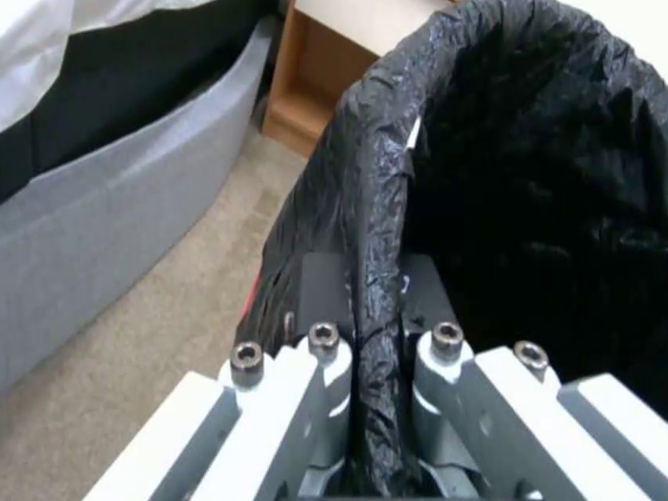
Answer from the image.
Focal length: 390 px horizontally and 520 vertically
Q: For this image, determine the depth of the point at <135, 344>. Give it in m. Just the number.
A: 0.545
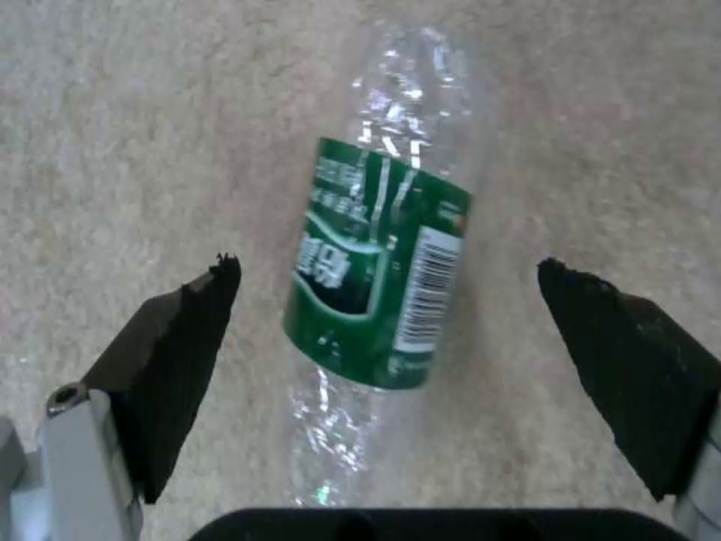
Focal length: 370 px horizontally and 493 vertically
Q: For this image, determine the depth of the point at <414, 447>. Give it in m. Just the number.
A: 0.178
